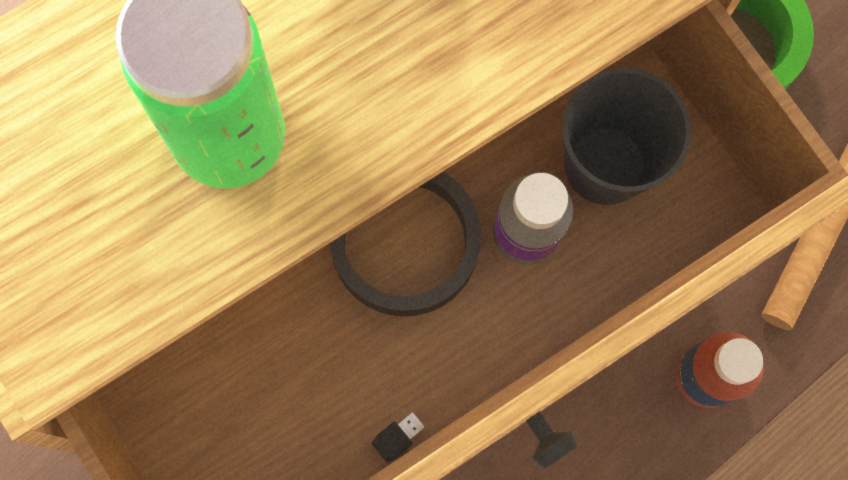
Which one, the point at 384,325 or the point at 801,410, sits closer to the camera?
the point at 384,325

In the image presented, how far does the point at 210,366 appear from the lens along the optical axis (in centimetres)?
80.7

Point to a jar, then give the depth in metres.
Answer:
(204,86), 0.535 metres

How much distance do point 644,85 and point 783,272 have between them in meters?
0.270

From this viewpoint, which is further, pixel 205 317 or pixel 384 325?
pixel 384 325

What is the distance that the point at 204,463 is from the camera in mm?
794

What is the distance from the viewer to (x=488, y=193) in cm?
83.3

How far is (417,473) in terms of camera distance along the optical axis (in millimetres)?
662

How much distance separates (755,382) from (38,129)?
506mm

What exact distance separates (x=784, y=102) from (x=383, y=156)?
232 millimetres

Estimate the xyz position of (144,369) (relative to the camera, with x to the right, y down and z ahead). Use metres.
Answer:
(-0.173, 0.080, 0.805)

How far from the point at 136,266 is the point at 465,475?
37.3cm

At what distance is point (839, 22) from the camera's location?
1036mm

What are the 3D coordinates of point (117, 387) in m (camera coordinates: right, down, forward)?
(-0.189, 0.091, 0.803)

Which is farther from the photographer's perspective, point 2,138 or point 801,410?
point 801,410

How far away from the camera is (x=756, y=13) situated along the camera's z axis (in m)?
1.030

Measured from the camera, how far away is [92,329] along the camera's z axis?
0.662 m

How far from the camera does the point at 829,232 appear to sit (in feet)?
3.196
